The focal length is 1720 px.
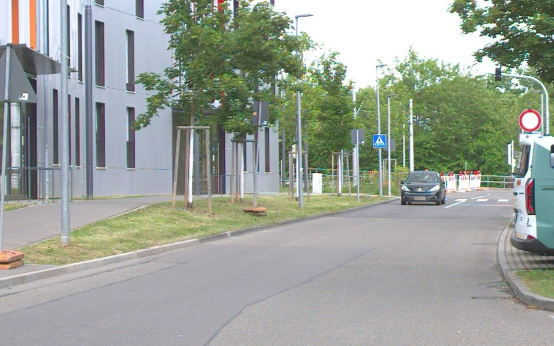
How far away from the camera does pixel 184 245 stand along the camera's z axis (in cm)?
3076

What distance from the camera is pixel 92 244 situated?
28.4m

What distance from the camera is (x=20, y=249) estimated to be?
88.3 ft

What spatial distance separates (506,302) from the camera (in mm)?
19857

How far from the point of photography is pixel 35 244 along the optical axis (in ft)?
91.7

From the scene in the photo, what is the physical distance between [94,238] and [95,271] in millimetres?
5271

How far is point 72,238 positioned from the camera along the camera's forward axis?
1140 inches

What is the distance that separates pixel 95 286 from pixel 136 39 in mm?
40845

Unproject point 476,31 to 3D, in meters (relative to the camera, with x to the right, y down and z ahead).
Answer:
(5.17, -3.64, 44.39)

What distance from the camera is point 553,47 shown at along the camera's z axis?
144ft

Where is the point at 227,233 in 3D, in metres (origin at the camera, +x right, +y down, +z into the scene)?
(-0.99, 1.21, 34.61)

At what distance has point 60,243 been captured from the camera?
27.9 m

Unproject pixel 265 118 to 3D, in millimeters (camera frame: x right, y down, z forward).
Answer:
(-334, -1626, 51079)

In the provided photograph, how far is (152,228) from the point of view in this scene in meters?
33.2

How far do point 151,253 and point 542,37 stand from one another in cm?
2092
